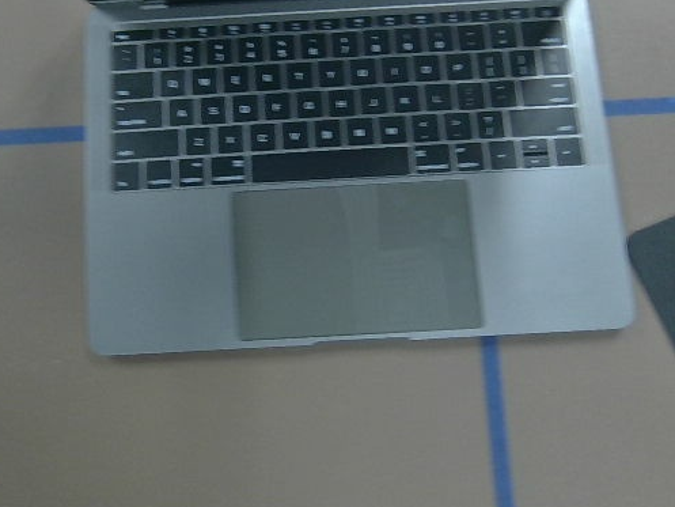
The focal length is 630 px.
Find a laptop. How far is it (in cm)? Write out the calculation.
Location: (348, 140)
Endpoints: (86, 125), (606, 125)
Size in pixels = 606 − 86 = 520 px
Actual size ≈ 30.7 cm
Distance = focal length × actual size / size in pixels = 630 × 30.7 / 520 = 37.2 cm
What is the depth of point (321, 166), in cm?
36.9
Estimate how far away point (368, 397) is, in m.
0.35
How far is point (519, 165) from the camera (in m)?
0.36
